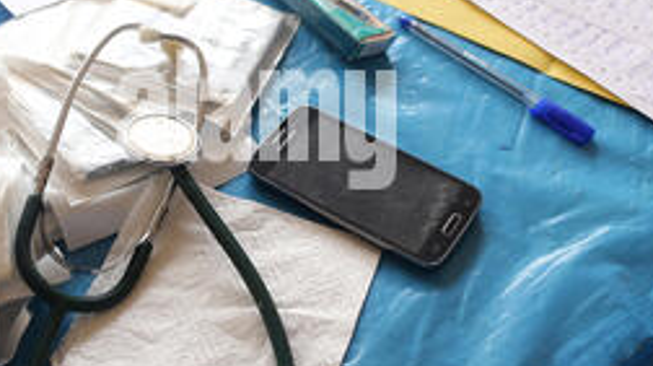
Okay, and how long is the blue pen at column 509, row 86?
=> About 14.6 centimetres.
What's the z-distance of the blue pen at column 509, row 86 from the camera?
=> Maybe 70.9 centimetres.
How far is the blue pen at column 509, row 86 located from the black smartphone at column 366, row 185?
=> roughly 13.6 centimetres
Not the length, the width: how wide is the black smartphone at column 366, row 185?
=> Around 5.7 centimetres, I'd say.
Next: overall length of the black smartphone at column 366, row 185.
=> close to 13.1 centimetres
